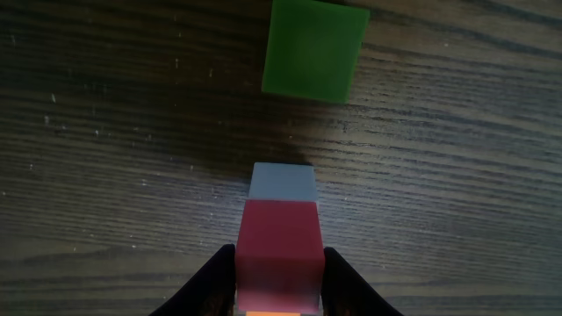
What is the depth gap between the gripper fingertips and the green cube seen at [317, 29], along the approach direction only, in millimetres?
about 14 millimetres
Is the red cube seen at [279, 248] less than 40 millimetres from where the fingers end? Yes or no?
yes
how far sideways is the green cube seen at [317, 29] from the tool tip
Report lengths in millimetres.
10 millimetres to the right
Seen from my wrist camera, is the green cube seen at [317, 29] above or below my line, and how far, in millimetres?
72 millimetres up
